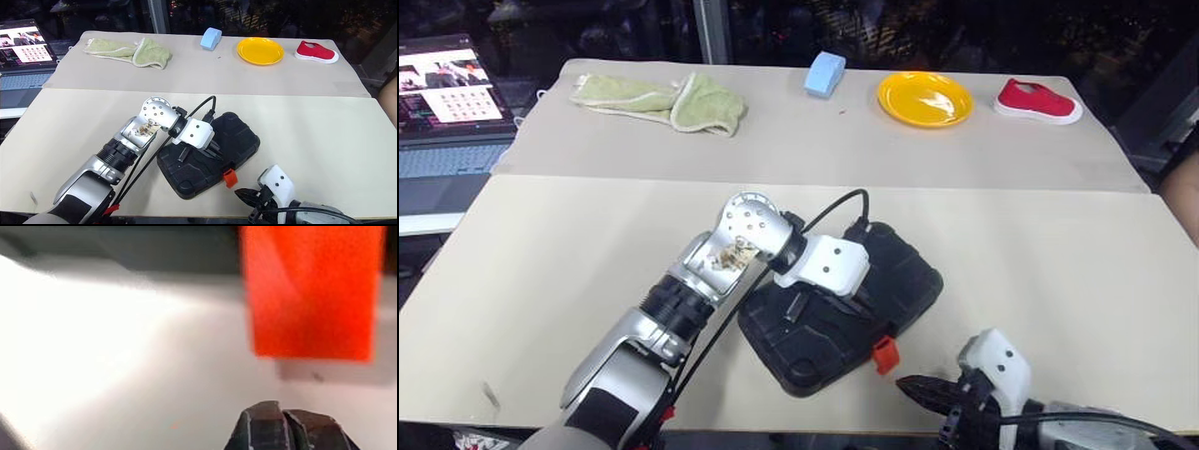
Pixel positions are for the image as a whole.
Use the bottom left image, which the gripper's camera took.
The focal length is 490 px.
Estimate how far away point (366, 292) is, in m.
0.086
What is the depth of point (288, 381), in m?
0.121
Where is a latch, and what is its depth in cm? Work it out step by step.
Pixel: (312, 261)
Endpoints: (241, 262), (383, 262)
Apparent span = 383 - 241 = 142 px
True span: about 2.5 cm
Distance from the camera = focal length * true span / apparent span = 490 * 2.5 / 142 = 8.6 cm
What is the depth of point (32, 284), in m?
0.155
